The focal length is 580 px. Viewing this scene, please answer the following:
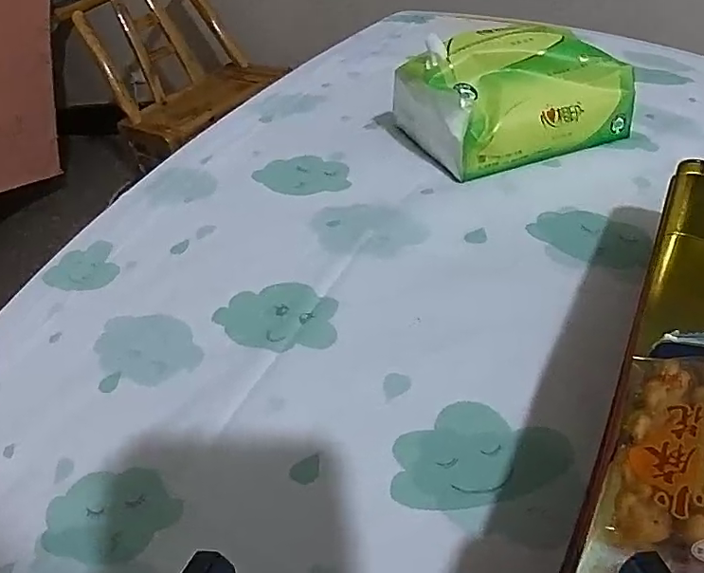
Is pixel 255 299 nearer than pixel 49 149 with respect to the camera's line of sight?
Yes

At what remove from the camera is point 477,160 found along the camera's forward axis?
330mm

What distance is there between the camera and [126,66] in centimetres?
160.7

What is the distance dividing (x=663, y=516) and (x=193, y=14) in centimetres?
175.2

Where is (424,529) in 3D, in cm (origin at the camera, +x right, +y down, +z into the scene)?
(2.4, 8.2, 18.5)

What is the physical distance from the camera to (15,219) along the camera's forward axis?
186.9 centimetres

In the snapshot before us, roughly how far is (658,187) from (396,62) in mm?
283

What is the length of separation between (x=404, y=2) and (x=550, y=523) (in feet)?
4.418

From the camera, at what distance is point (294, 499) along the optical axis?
0.666ft

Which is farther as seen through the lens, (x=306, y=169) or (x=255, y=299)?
(x=306, y=169)

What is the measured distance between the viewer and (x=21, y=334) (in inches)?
12.30

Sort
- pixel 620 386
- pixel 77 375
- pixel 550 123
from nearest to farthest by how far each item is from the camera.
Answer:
1. pixel 620 386
2. pixel 77 375
3. pixel 550 123

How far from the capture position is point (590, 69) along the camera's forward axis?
1.076 feet

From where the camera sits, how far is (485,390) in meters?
0.226

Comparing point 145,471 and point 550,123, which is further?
point 550,123

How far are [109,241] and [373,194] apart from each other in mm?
174

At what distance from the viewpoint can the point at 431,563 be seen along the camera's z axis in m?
0.176

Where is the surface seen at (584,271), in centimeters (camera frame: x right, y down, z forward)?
(11.2, -1.0, 26.9)

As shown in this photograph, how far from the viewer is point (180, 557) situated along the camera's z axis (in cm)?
19.2

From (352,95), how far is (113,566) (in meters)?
0.388

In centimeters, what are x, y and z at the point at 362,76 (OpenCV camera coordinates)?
(0.5, -18.6, 49.5)

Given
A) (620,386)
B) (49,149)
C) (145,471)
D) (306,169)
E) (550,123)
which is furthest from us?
(49,149)

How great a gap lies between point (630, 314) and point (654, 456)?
10.9cm
